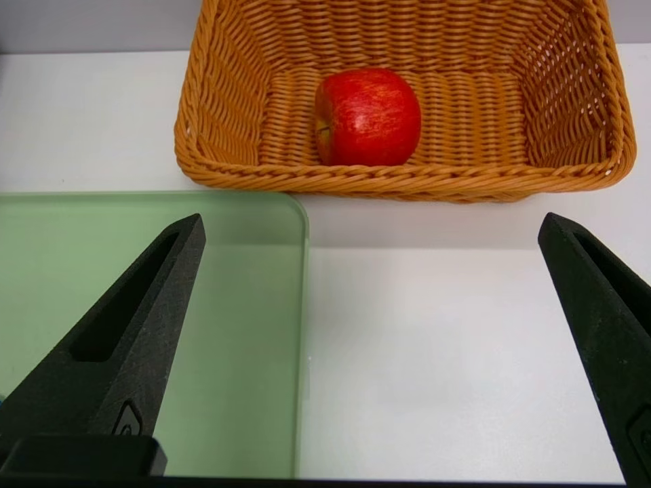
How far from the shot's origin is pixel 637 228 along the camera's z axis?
341mm

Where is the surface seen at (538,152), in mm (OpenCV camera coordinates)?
(169, -73, 347)

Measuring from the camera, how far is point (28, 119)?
421 millimetres

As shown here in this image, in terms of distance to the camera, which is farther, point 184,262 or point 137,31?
point 137,31

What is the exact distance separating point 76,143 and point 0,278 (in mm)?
134

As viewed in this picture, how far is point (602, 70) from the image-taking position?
0.295 meters

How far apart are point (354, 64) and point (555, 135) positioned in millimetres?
183

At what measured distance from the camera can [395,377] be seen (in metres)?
0.312

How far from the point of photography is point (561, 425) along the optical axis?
292 millimetres

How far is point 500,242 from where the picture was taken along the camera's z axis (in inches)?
13.56

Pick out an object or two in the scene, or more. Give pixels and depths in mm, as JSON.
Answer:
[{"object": "green tray", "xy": [98, 231], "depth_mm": 370}, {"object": "orange basket", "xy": [220, 114], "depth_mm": 334}, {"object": "red apple", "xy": [368, 116], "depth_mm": 291}, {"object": "white table", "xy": [437, 353], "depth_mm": 316}]

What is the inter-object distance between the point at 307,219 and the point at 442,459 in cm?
19.7

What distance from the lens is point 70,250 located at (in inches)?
14.38

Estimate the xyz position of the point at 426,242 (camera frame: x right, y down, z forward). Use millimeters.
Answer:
(80, -1, 349)

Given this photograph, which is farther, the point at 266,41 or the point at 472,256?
the point at 266,41

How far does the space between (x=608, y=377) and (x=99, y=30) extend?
487 mm

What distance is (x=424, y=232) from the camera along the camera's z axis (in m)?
0.352

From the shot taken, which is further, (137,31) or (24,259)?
(137,31)
